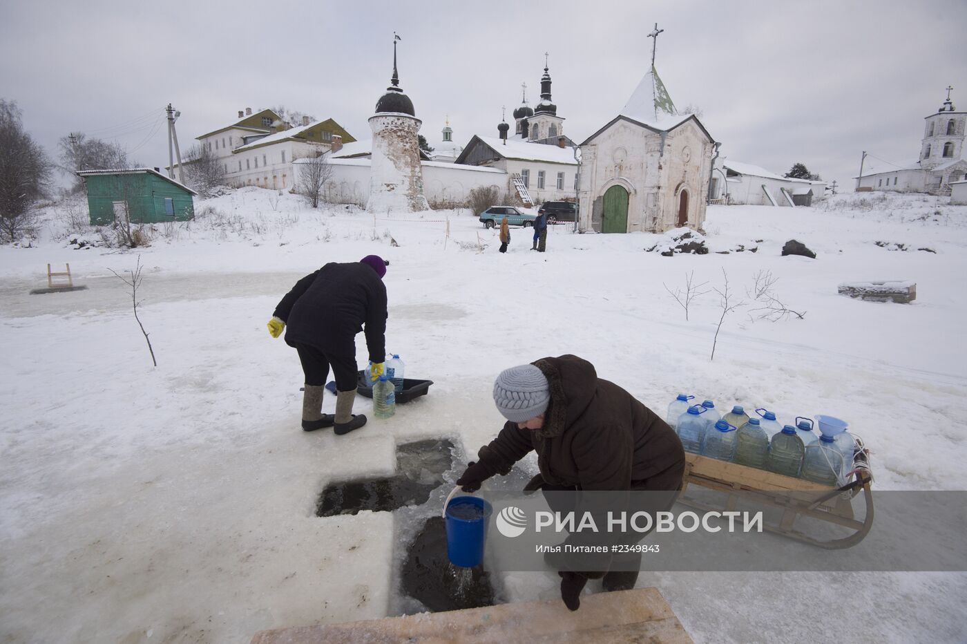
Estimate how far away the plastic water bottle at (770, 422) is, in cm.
304.7
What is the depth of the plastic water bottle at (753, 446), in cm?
287.7
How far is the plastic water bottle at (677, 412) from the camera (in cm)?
347.5
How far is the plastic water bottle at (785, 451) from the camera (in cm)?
280.3
